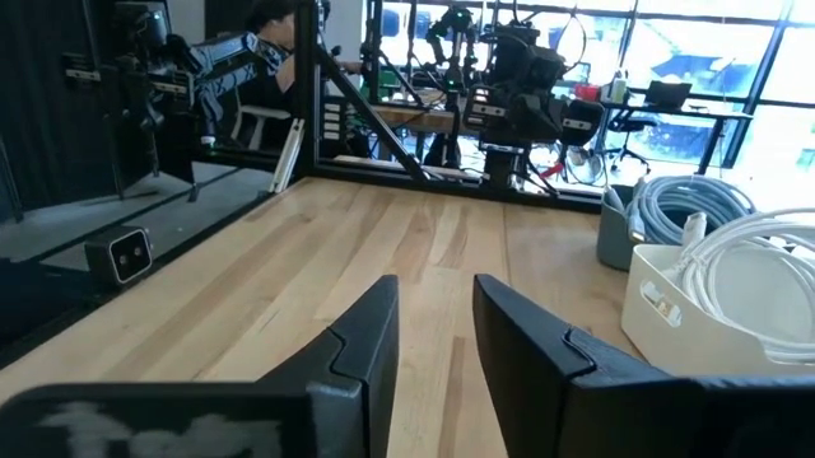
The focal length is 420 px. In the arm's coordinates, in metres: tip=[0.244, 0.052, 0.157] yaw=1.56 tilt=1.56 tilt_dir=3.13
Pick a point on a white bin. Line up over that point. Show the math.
White bin: pixel (692, 345)
Going straight down, the gripper lands: below the picture
Gap right in the picture ≈ 0.208 m
Gap up in the picture ≈ 0.159 m
Picture right, in the arm's axes = (cos(yaw), sin(yaw)) = (cos(1.56), sin(1.56)) = (0.011, 1.000)
Picture up, in the arm's axes = (-sin(yaw), cos(yaw)) = (-1.000, 0.011)
Move = gap right · picture right + gap up · picture up = 0.208 · (0.011, 1.000) + 0.159 · (-1.000, 0.011) = (-0.157, 0.210) m
New position = tip + move = (0.244, 0.052) + (-0.157, 0.210) = (0.087, 0.262) m
Distance to move = √((-0.157)² + 0.210²) = 0.262 m
Lined up before the move (within 0.02 m)? 0.262 ≥ 0.02, so no
